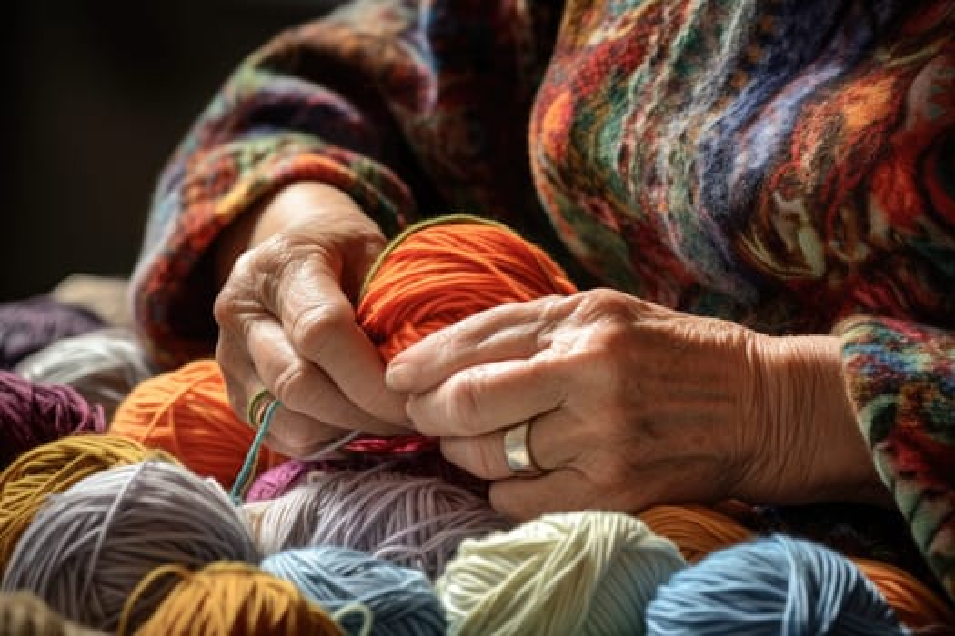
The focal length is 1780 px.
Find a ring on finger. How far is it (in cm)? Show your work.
Pixel: (521, 449)
Opposite edges: (517, 426), (524, 475)
Size in the image = √((524 − 517)² + (475 − 426)²) = 49 px
Actual size ≈ 1.8 cm
Distance = focal length × actual size ÷ size in the image = 1780 × 1.8 ÷ 49 = 65.4 cm
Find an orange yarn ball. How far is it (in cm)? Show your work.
Pixel: (452, 278)
Opposite edges: (359, 306), (546, 253)
Size in the image = √((546 − 359)² + (306 − 253)²) = 194 px
Actual size ≈ 7.7 cm
Distance = focal length × actual size ÷ size in the image = 1780 × 7.7 ÷ 194 = 70.6 cm
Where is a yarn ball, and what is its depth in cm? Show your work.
Pixel: (375, 516)
Opposite edges: (246, 511), (512, 524)
Size in the image = √((512 − 246)² + (524 − 511)²) = 266 px
Actual size ≈ 9.8 cm
Distance = focal length × actual size ÷ size in the image = 1780 × 9.8 ÷ 266 = 65.6 cm
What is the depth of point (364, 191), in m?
0.89
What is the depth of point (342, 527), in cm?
65.2
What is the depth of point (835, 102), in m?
0.68
